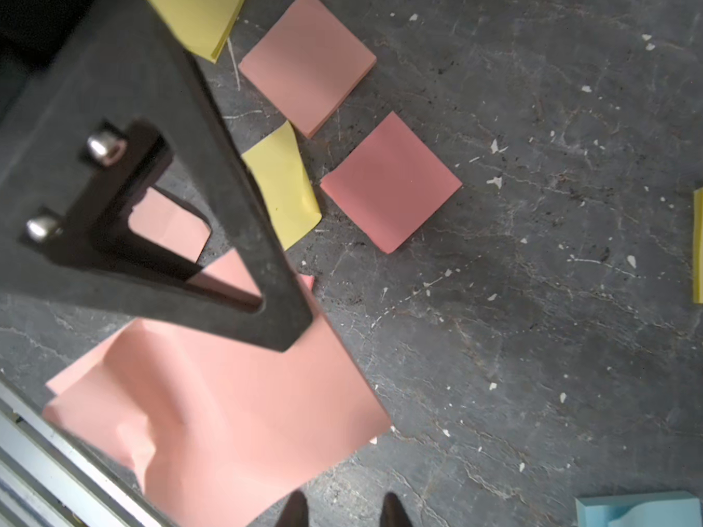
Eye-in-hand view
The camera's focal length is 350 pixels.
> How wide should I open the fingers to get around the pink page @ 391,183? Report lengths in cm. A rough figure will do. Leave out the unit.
8
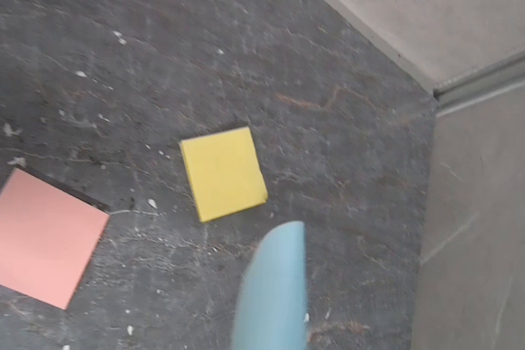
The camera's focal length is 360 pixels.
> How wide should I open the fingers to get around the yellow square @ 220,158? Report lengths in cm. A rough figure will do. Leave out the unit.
8
